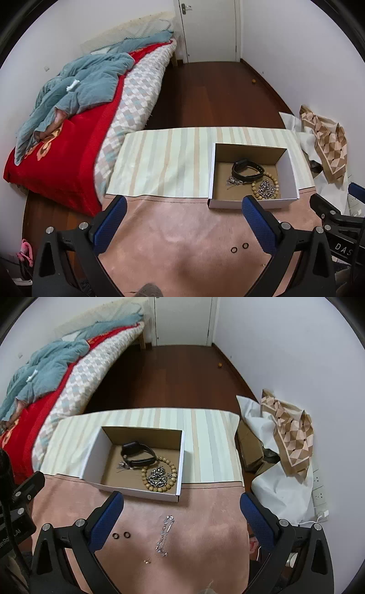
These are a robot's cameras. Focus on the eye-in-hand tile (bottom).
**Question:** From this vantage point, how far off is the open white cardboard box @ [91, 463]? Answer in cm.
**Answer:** 23.5

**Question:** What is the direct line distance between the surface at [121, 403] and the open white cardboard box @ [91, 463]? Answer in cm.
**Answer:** 95.3

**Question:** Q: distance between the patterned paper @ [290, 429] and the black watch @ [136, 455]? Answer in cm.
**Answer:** 69.4

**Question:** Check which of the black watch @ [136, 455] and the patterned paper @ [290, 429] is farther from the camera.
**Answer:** patterned paper

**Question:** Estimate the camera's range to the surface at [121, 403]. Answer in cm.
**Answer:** 102.9

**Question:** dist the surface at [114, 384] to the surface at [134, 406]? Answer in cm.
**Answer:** 45.9

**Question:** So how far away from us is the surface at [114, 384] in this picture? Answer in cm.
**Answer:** 116.8

